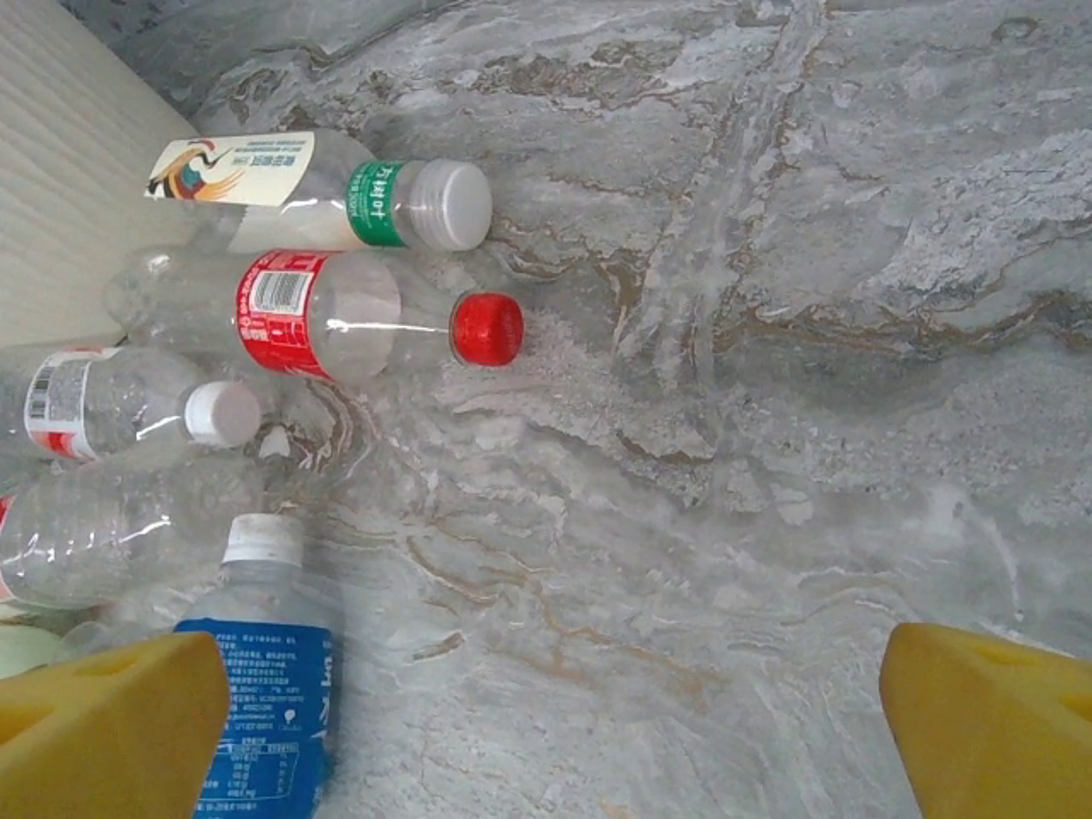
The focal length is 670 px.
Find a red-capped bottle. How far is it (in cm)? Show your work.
Position in the image: (335, 316)
Endpoints: (313, 375), (315, 252)
Apparent size = sqrt((315 - 313)**2 + (375 - 252)**2) = 123 px
Actual size ~ 5.4 cm
Depth = focal length * actual size / apparent size = 670 * 5.4 / 123 = 29.4 cm
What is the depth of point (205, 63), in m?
0.529
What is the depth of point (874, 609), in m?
0.210
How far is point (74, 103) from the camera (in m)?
0.337
